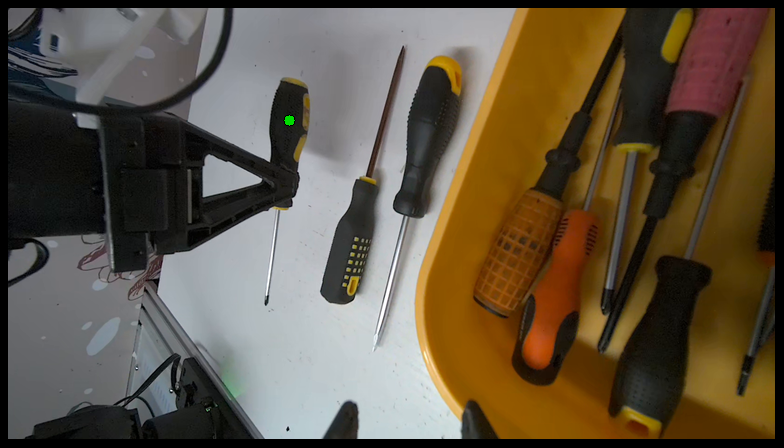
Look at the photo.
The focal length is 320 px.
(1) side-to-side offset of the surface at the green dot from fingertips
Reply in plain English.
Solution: From here, 2.9in to the left.
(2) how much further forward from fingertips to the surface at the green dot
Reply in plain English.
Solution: About 5.7in, forward only.
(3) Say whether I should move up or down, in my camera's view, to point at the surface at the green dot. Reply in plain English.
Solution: Up from the camera's view.
